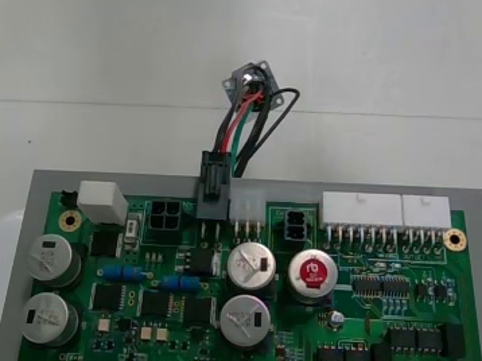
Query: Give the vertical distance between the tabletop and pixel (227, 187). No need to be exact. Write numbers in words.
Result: One hundred forty-six millimetres
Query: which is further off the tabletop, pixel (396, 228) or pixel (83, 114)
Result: Pixel (396, 228)
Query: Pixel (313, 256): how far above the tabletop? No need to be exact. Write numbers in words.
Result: One hundred forty-eight millimetres
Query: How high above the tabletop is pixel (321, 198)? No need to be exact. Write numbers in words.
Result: One hundred thirty-nine millimetres
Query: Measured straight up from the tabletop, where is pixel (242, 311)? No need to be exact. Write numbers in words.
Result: One hundred forty-eight millimetres
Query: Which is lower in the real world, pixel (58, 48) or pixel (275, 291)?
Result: Pixel (58, 48)
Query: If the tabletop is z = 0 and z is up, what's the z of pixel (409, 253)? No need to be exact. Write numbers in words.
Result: One hundred thirty-four millimetres
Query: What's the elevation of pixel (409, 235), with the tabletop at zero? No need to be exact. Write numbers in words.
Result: One hundred thirty-nine millimetres
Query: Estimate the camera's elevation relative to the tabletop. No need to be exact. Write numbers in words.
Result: Three hundred thirty-nine millimetres
